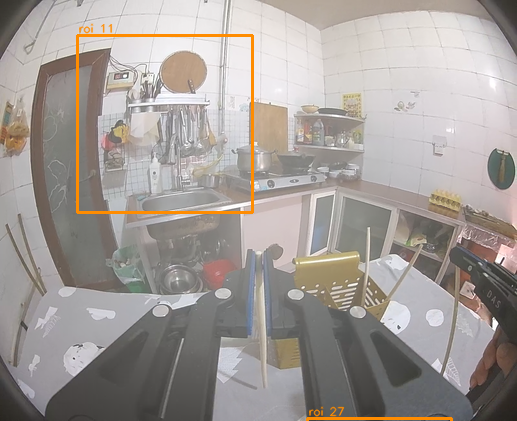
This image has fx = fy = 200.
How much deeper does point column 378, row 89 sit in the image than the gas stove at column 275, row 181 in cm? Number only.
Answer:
23.1
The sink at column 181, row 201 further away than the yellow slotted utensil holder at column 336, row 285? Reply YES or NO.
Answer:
YES
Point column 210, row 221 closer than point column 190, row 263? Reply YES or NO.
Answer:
YES
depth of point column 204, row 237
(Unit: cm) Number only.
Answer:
145.3
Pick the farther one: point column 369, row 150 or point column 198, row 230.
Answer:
point column 369, row 150
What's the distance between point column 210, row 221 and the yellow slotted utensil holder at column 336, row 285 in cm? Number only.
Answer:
90.3
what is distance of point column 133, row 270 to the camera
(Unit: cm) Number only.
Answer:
97.5
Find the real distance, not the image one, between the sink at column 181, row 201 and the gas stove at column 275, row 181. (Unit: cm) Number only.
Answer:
59.4
